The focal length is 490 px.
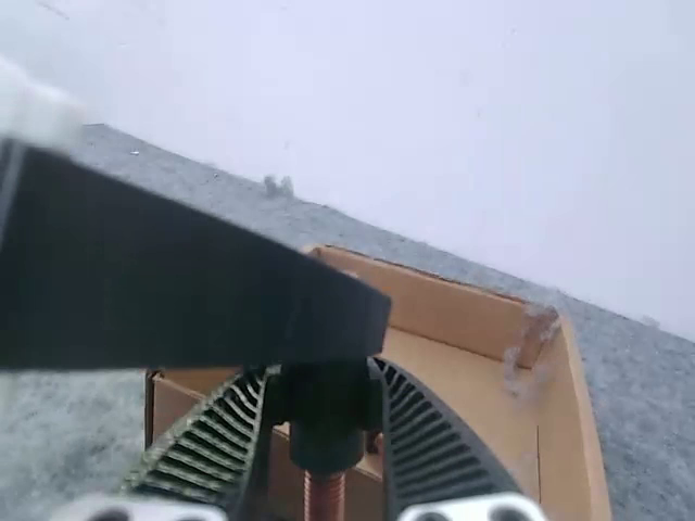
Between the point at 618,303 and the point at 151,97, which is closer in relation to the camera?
the point at 618,303

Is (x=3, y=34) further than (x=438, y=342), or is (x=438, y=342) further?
(x=3, y=34)

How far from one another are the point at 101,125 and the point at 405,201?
0.427m

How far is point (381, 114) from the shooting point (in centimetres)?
47.2

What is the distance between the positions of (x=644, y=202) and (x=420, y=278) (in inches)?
8.98

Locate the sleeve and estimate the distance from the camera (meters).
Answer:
[327,417], 0.111 meters

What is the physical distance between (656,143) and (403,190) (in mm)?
217

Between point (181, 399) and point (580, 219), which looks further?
point (580, 219)

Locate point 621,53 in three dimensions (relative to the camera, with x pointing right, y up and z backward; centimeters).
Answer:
(20.1, 15.8, -37.3)

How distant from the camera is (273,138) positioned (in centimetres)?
53.4

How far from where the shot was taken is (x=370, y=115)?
0.477 meters

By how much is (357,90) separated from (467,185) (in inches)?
5.50

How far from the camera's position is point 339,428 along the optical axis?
0.371 feet

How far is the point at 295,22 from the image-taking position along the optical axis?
474mm

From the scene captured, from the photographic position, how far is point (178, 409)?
190 mm

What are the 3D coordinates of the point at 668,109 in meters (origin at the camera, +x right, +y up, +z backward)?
(0.238, 0.117, -0.375)

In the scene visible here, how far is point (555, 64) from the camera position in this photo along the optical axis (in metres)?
0.395

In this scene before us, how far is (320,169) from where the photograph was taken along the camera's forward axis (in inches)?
20.54
